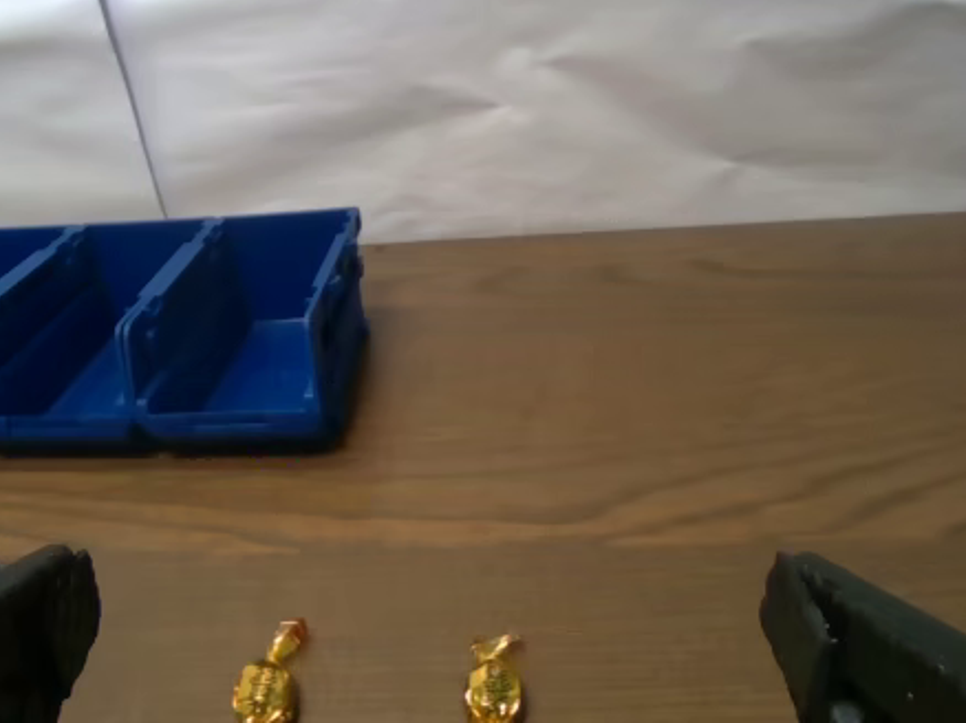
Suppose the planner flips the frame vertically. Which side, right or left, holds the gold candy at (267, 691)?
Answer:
left
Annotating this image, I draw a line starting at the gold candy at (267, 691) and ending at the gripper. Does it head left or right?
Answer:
right
